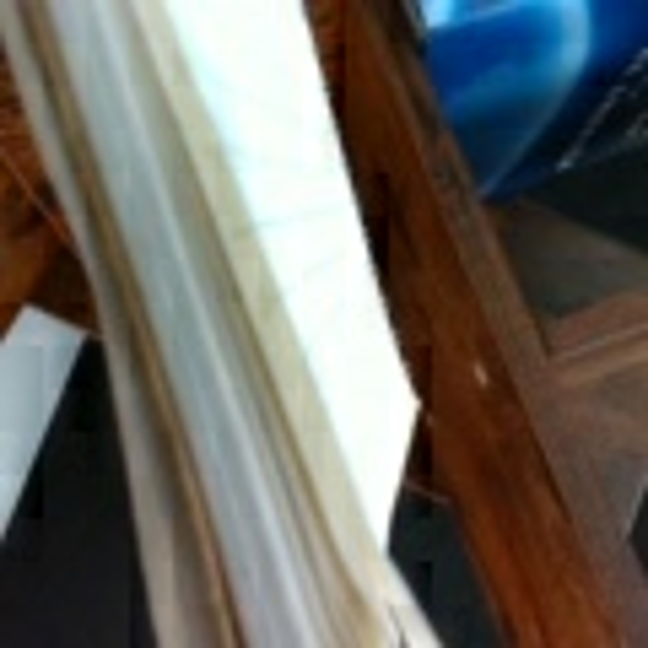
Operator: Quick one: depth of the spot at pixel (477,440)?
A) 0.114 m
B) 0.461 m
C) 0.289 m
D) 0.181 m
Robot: C
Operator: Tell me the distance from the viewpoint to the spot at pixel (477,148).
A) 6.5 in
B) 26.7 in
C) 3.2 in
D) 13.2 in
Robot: D
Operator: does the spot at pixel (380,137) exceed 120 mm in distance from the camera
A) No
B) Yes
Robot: B
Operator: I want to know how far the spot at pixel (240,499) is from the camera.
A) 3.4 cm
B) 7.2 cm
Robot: B
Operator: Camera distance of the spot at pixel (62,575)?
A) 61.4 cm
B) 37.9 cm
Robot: A
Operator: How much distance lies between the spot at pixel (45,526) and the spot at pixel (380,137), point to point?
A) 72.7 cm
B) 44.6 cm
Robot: B
